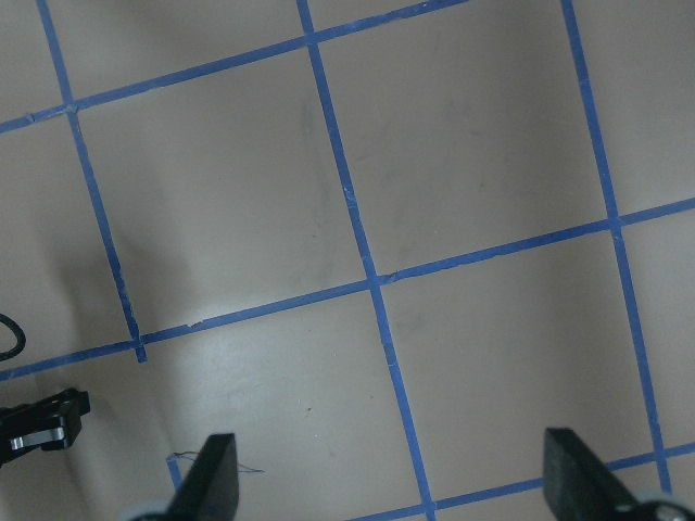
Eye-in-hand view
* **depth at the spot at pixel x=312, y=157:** 48.5 centimeters.
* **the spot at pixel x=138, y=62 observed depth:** 48.2 centimeters.
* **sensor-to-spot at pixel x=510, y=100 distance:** 47.3 centimeters.
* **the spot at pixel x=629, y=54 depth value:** 46.5 centimeters.
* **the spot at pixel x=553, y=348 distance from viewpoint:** 49.5 centimeters.
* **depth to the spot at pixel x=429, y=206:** 48.6 centimeters.
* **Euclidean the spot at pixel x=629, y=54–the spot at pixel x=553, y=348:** 28.5 centimeters.
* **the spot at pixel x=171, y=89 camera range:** 48.3 centimeters.
